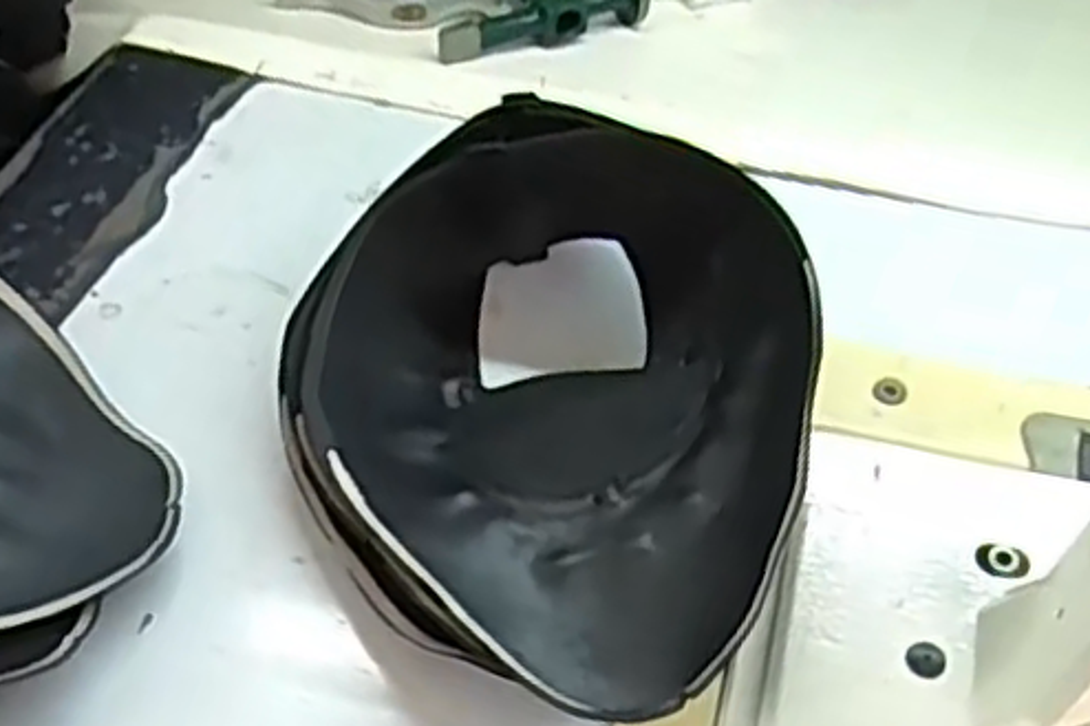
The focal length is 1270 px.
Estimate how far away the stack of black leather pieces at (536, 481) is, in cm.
43.6
